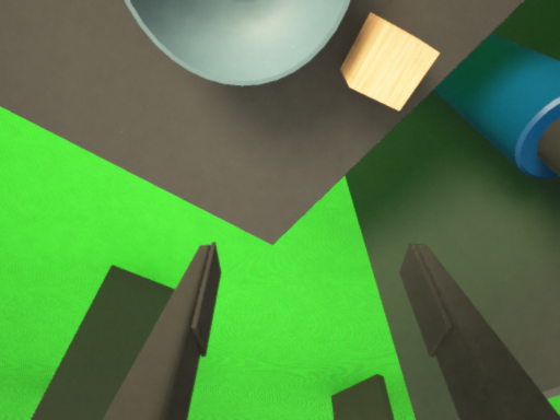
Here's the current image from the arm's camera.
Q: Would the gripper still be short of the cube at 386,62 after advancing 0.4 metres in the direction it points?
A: no
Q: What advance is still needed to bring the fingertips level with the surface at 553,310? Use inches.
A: Approx. 4.0 inches.
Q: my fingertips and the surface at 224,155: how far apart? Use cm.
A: My estimate: 21.9 centimetres.
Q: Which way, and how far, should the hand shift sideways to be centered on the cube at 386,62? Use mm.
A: From here, 61 millimetres to the right.
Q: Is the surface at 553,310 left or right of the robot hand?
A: right
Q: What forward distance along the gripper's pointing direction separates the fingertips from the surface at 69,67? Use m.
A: 0.195 metres ahead.
